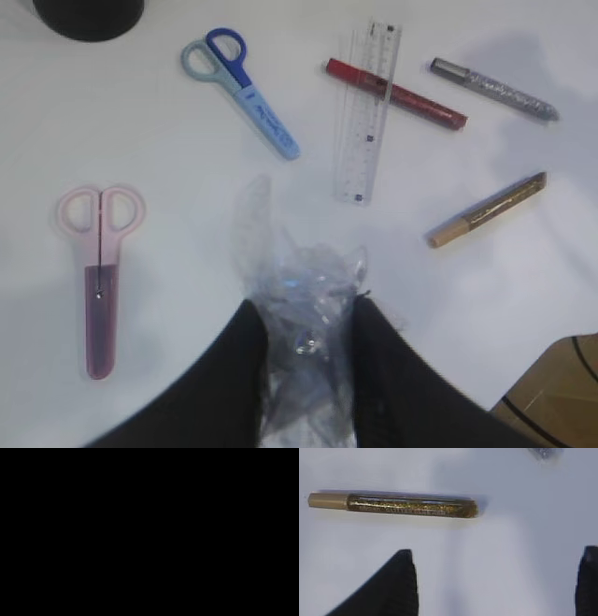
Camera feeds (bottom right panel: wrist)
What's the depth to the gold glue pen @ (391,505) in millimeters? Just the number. 298
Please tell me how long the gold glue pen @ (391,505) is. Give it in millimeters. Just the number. 133
